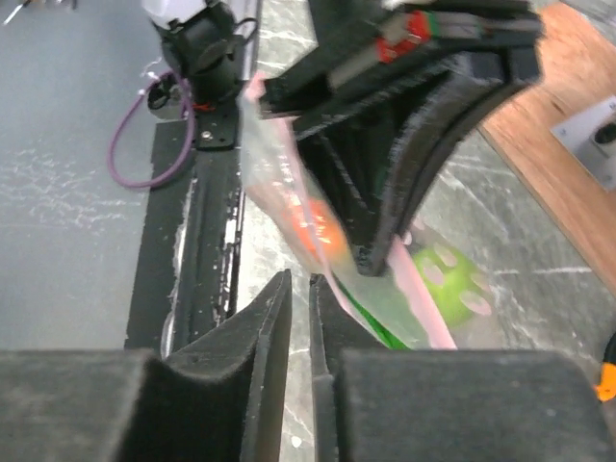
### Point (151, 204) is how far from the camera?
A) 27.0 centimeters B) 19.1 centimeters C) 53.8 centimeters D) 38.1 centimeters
C

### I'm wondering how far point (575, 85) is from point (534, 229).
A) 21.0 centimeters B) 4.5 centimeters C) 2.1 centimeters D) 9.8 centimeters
A

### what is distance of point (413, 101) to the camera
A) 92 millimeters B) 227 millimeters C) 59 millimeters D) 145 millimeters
D

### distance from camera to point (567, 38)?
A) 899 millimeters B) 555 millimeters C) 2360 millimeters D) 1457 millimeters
B

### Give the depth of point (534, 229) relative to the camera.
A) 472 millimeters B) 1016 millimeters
A

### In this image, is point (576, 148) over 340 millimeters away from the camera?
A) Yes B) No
A

